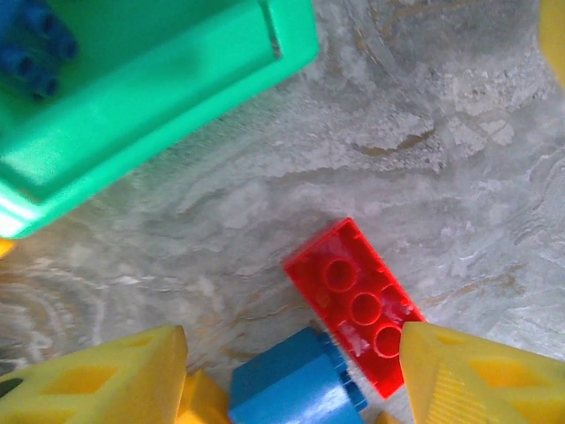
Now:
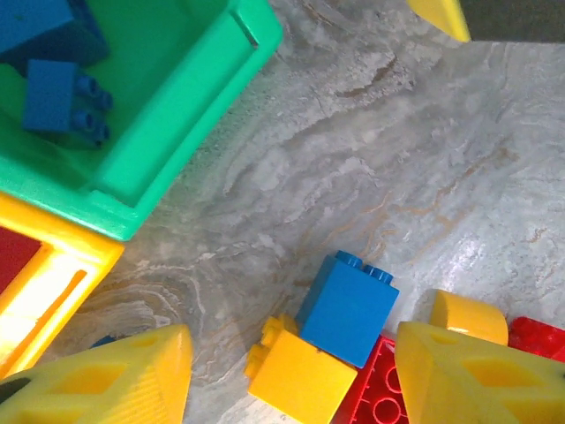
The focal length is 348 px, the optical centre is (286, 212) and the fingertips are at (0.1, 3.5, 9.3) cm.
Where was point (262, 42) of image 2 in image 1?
[289, 53]
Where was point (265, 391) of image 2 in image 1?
out of view
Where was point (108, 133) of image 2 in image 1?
[54, 88]
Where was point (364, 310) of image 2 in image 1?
out of view
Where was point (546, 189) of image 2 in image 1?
[540, 338]
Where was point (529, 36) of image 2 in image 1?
out of view
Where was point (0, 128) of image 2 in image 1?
out of view
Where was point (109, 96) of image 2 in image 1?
[72, 43]
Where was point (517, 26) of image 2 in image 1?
out of view
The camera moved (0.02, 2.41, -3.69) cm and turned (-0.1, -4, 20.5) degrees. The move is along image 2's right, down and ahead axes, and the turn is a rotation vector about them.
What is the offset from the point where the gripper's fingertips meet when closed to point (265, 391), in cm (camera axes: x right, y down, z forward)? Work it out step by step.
In image 1: out of view, so can't triangulate
Estimated depth ~ 15.0 cm
Right of the camera = (x - centre x) * depth / focal length = (265 - 286) * 15.0 / 348 = -0.9 cm
Down from the camera = (y - centre y) * depth / focal length = (391 - 212) * 15.0 / 348 = 7.7 cm
From the fingertips = (right, down, depth) - fingertips = (-0.9, 7.7, 15.0) - (0.1, 3.5, 9.3) = (-1.0, 4.2, 5.7) cm
Would the fingertips close on that exact spot? no
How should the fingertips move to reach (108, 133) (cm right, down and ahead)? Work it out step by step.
In image 1: (54, 88)
Lens distortion: small
Corrected for the turn = (54, 88) rotated by (0.1, 4, -20.5) degrees = (60, 174)
Disparity in x = 60 - 108 = -48 px
Pixels from centre = 60 - 286 = -226 px
Depth = (focal length * move right - pixels from centre * move ahead) / disparity = (348 * 0.02 - (-226) * (-3.69)) / (-48) = (6.96 - 833.94) / (-48) = -826.98 / (-48) = 17.2 cm
Right of the camera = (x - centre x) * depth / focal length = (108 - 286) * 17.2 / 348 = -8.8 cm
Down from the camera = (y - centre y) * depth / focal length = (133 - 212) * 17.2 / 348 = -3.9 cm
From the fingertips = (right, down, depth) - fingertips = (-8.8, -3.9, 17.2) - (0.1, 3.5, 9.3) = (-8.9, -7.4, 7.9) cm
Would the fingertips close on that exact spot? no
